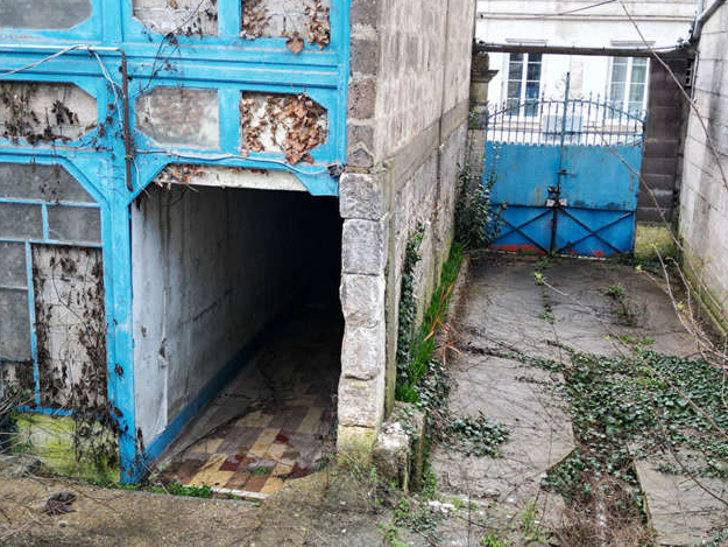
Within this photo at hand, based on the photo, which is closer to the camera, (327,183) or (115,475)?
(327,183)

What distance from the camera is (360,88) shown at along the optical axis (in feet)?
17.5

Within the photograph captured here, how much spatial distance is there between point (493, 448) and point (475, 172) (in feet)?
25.0

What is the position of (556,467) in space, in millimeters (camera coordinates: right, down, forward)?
(1662, 1664, 6736)

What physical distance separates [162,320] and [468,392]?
3222 millimetres

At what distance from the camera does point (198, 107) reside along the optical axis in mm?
5669

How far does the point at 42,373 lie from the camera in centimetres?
649

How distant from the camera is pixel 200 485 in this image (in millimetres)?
6708

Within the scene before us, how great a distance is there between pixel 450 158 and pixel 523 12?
40.8ft

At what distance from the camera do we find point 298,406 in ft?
27.3

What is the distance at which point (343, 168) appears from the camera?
5512mm

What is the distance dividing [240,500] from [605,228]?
9687mm

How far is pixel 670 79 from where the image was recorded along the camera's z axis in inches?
504

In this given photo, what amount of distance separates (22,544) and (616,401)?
5542 mm

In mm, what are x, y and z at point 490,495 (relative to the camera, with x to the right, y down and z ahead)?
(1010, 1751, 6211)

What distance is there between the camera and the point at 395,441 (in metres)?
5.84

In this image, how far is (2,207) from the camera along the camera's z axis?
20.3 feet

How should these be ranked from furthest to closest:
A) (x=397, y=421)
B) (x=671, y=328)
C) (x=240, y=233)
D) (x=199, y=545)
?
1. (x=671, y=328)
2. (x=240, y=233)
3. (x=397, y=421)
4. (x=199, y=545)

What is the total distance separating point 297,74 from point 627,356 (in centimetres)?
567

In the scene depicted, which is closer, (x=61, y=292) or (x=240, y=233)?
(x=61, y=292)

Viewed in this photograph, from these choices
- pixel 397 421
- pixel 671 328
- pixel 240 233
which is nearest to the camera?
pixel 397 421

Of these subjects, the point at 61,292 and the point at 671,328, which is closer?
the point at 61,292

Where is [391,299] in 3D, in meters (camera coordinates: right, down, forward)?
(0.23, 0.21, 6.41)
